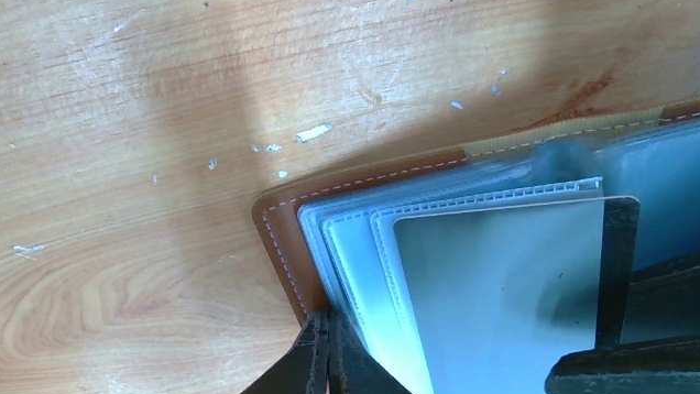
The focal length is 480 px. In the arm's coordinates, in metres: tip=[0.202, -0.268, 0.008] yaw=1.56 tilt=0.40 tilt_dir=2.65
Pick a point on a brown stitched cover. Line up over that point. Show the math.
Brown stitched cover: at (276, 206)
Going straight down, the gripper lands at: (325, 311)
Error right in the image ≈ -0.014 m
Error up in the image ≈ 0.039 m
Image right, in the arm's axes = (cos(yaw), sin(yaw)) = (cos(1.56), sin(1.56)) = (0.011, 1.000)
Image up, in the arm's axes = (-sin(yaw), cos(yaw)) = (-1.000, 0.011)
Move = error right × image right + error up × image up = -0.014 × (0.011, 1.000) + 0.039 × (-1.000, 0.011) = (-0.039, -0.014) m
Goal = tip + move = (0.202, -0.268) + (-0.039, -0.014) = (0.163, -0.282) m
Length of the move = √((-0.039)² + (-0.014)²) = 0.041 m
Lined up before moving (within 0.02 m)? 0.041 ≥ 0.02, so no
